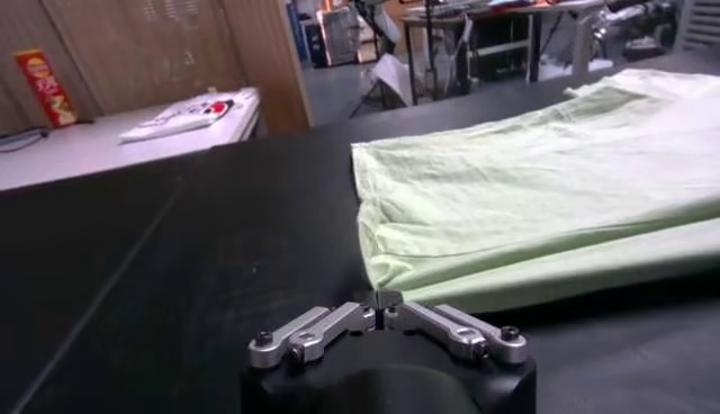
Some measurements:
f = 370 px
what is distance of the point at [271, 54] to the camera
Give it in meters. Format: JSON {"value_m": 1.058}
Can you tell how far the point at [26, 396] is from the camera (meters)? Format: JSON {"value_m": 0.232}
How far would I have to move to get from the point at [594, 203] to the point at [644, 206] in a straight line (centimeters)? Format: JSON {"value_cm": 3.3}
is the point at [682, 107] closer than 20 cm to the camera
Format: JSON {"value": false}
